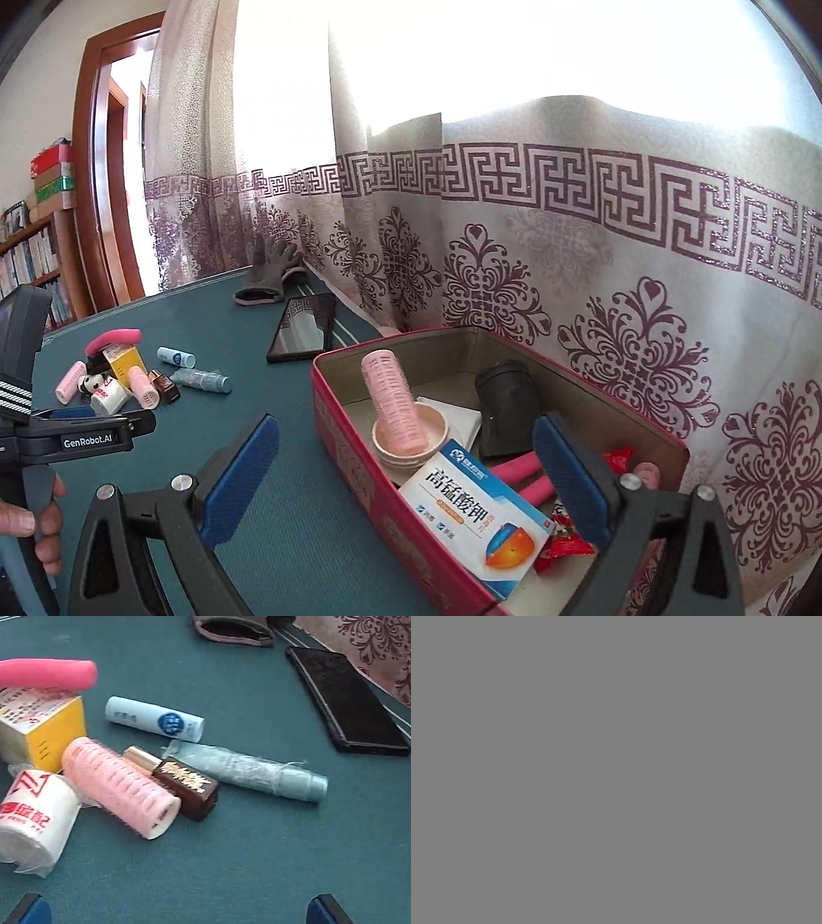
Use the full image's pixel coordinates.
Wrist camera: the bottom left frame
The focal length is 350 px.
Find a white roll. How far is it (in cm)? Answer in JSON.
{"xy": [34, 822], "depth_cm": 14.9}
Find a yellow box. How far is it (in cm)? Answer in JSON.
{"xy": [37, 731], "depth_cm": 17.8}
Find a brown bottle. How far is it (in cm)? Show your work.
Position in the image: (179, 782)
Edges: (122, 755), (214, 805)
Span in the image = √((214 − 122)² + (805 − 755)²) = 105 px
Real span ≈ 6.3 cm
Depth = focal length × real span ÷ span in the image = 350 × 6.3 ÷ 105 = 21.0 cm
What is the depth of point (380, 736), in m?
0.253
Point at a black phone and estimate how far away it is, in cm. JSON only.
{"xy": [346, 700], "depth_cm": 28.3}
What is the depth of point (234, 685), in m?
0.294
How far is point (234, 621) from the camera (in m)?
0.335
